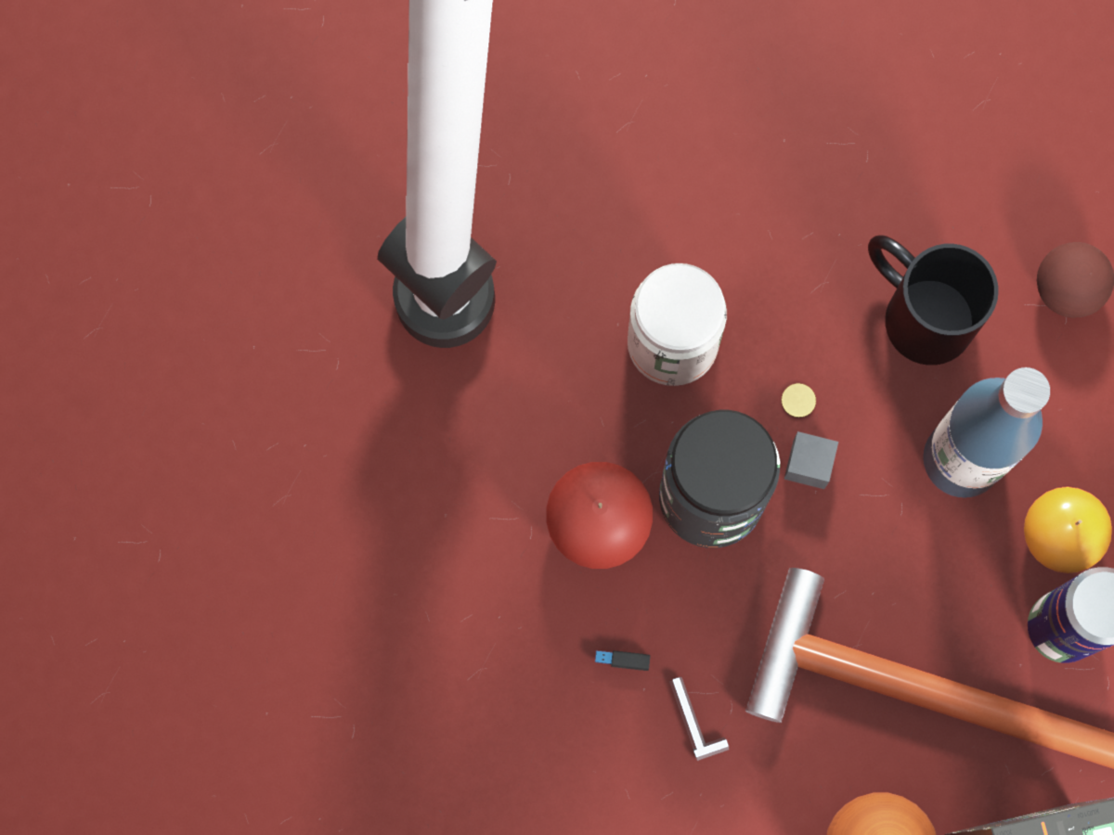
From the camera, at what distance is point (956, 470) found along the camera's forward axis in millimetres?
1547

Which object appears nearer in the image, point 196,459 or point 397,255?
point 397,255

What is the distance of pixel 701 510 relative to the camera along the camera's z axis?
4.866 feet

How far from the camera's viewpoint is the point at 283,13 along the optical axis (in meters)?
1.702

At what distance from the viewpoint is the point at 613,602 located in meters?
1.603

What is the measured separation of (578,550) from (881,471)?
0.244 m

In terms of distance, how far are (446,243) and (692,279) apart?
0.192 meters

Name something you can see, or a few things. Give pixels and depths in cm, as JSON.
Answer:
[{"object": "hammer", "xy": [900, 682], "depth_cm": 156.4}, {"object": "jar", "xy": [718, 478], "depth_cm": 147.6}]

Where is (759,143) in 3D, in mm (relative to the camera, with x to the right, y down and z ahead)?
(157, -212, 1677)

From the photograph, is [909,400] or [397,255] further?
[909,400]

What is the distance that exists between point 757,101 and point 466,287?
31.0 centimetres

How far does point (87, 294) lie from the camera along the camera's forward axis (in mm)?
1655

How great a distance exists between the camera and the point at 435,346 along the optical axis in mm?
1639

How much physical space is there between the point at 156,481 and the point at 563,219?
36.8 cm

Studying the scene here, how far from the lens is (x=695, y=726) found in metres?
1.575

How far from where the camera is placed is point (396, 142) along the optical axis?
1.679 meters

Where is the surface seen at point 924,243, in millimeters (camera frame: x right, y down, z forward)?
(281, -133, 1660)
